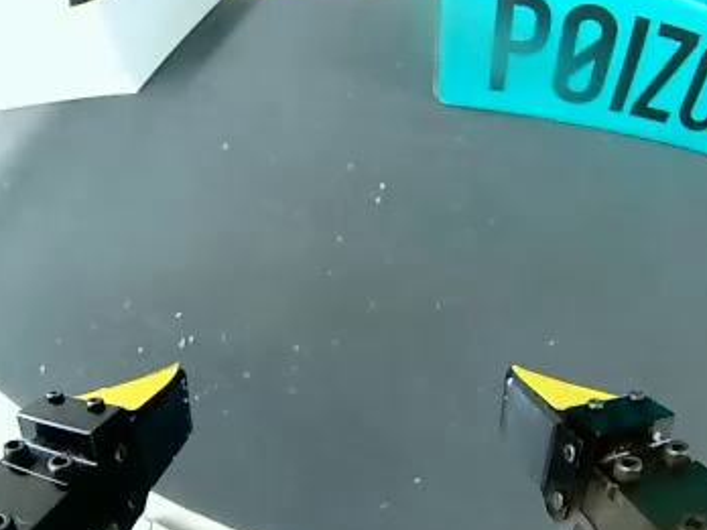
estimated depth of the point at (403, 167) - 35 cm
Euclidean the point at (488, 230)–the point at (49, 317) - 37 cm
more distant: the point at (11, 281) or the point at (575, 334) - the point at (11, 281)
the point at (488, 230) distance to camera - 31 cm
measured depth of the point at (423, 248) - 31 cm
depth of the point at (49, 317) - 31 cm
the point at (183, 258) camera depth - 32 cm
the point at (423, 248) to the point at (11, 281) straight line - 40 cm
